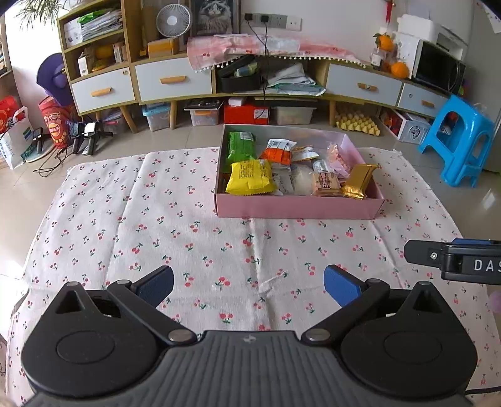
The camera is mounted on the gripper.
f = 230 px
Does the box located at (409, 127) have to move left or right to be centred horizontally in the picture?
left
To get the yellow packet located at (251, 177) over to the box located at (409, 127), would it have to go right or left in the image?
right
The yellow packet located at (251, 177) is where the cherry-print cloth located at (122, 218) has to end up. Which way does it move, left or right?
right
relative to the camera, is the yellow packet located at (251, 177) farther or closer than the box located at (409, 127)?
closer
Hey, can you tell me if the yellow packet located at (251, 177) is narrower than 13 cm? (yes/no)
Yes
